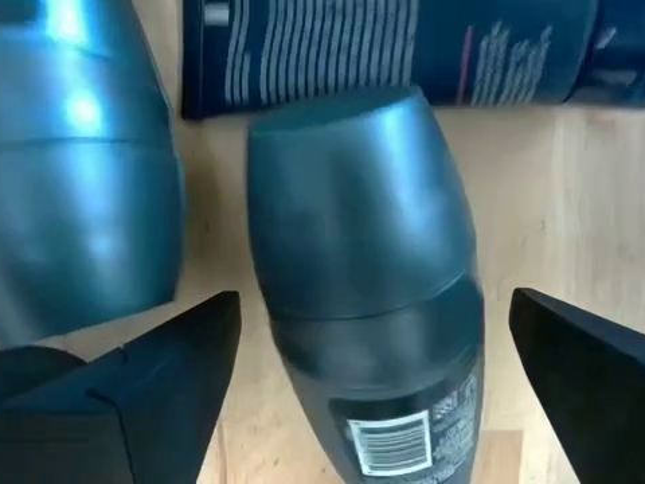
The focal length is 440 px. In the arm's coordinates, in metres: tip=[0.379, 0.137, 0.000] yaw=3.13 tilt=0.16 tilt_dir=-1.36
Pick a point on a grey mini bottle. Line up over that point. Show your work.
Grey mini bottle: pixel (49, 176)
Going straight down, the gripper lands at: (387, 314)
Offset right in the picture ~ -0.057 m
Offset up in the picture ~ 0.035 m
Picture right, in the arm's axes = (cos(yaw), sin(yaw)) = (cos(3.13), sin(3.13)) = (-1.000, 0.012)
Picture up, in the arm's axes = (-sin(yaw), cos(yaw)) = (-0.012, -1.000)
Move = offset right * picture right + offset up * picture up = -0.057 * (-1.000, 0.012) + 0.035 * (-0.012, -1.000) = (0.057, -0.036) m
Target = tip + move = (0.379, 0.137) + (0.057, -0.036) = (0.436, 0.101) m
Distance to move = sqrt(0.057**2 + (-0.036)**2) = 0.067 m
Already lined up (within 0.02 m)? 0.067 >= 0.02, so no
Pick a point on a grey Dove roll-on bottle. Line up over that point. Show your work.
Grey Dove roll-on bottle: pixel (360, 219)
Going straight down, the gripper lands at: (387, 314)
Offset right in the picture ~ -0.006 m
Offset up in the picture ~ 0.029 m
Picture right, in the arm's axes = (cos(yaw), sin(yaw)) = (cos(3.13), sin(3.13)) = (-1.000, 0.012)
Picture up, in the arm's axes = (-sin(yaw), cos(yaw)) = (-0.012, -1.000)
Move = offset right * picture right + offset up * picture up = -0.006 * (-1.000, 0.012) + 0.029 * (-0.012, -1.000) = (0.006, -0.029) m
Target = tip + move = (0.379, 0.137) + (0.006, -0.029) = (0.385, 0.108) m
Distance to move = sqrt(0.006**2 + (-0.029)**2) = 0.030 m
Already lined up (within 0.02 m)? 0.030 >= 0.02, so no
